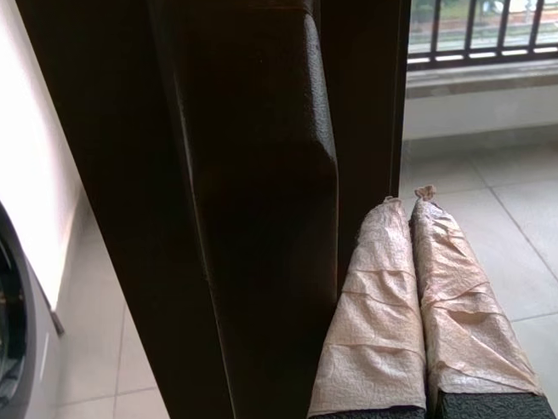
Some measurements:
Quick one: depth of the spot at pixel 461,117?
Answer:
1.95 m
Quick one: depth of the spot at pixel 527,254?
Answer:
1.62 m
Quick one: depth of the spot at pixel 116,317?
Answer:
1.54 m
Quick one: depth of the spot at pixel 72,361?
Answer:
1.44 m
